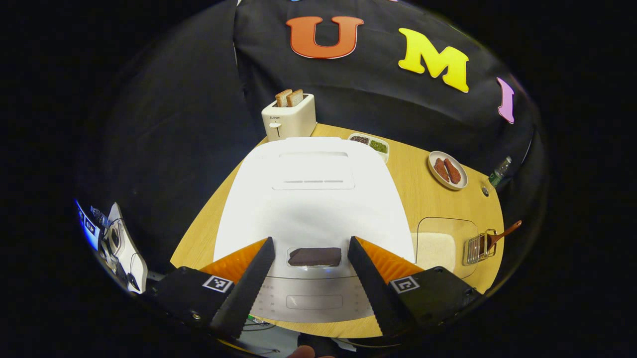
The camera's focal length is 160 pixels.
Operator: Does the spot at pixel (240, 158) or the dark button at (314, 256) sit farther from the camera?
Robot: The spot at pixel (240, 158).
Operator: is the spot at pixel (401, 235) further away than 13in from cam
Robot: No.
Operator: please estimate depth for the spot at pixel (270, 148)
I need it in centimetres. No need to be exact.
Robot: Approx. 25cm.
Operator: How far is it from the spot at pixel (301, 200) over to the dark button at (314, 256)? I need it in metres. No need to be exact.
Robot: Approx. 0.08m.
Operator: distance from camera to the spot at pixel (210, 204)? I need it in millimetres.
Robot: Approx. 368mm.
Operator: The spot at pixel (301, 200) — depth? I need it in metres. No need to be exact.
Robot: Approx. 0.19m.
